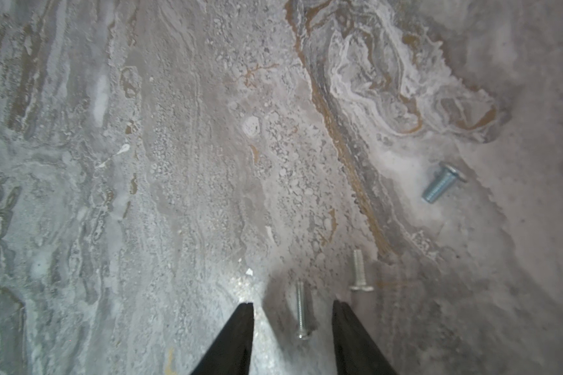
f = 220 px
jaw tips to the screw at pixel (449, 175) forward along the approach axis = 2.1 cm.
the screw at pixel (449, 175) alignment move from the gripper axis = Right: 6.4 cm and up: 5.3 cm.
